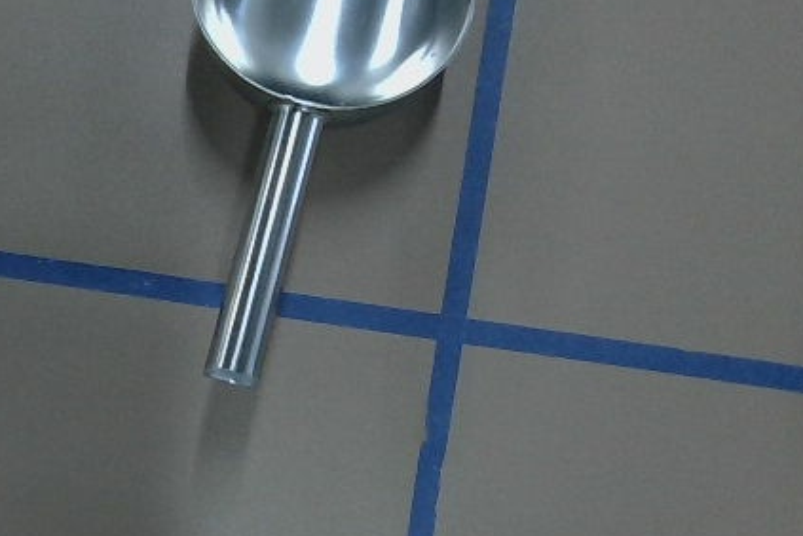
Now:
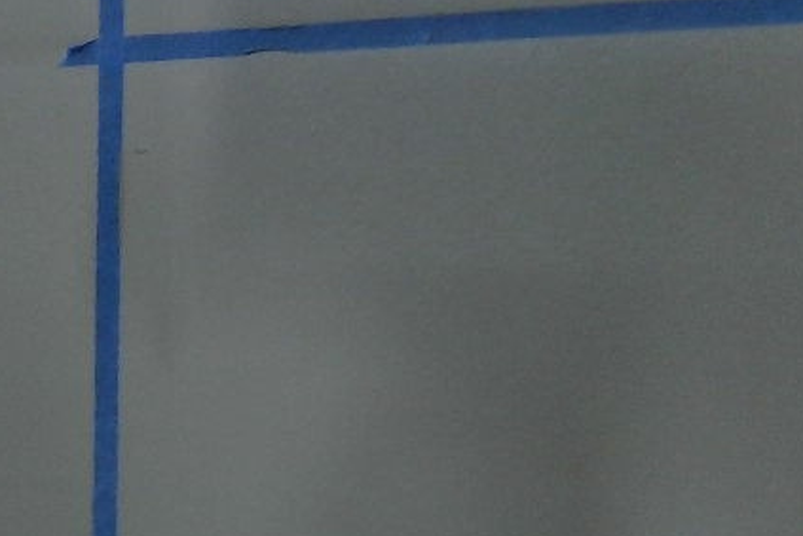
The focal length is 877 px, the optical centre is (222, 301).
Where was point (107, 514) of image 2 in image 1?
out of view
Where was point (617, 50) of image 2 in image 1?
out of view
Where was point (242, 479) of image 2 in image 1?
out of view
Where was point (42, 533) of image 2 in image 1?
out of view
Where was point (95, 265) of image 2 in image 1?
out of view
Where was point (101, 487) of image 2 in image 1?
out of view
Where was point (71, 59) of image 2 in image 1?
out of view
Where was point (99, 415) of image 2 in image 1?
out of view
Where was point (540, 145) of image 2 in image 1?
out of view
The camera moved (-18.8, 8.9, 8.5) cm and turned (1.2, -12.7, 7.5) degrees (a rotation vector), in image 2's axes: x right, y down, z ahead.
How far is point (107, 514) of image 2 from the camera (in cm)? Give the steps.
Same point in image 1: out of view, so can't triangulate
Depth by eye ≈ 32.4 cm
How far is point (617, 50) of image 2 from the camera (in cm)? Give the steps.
Same point in image 1: out of view, so can't triangulate
Depth by eye ≈ 27.9 cm
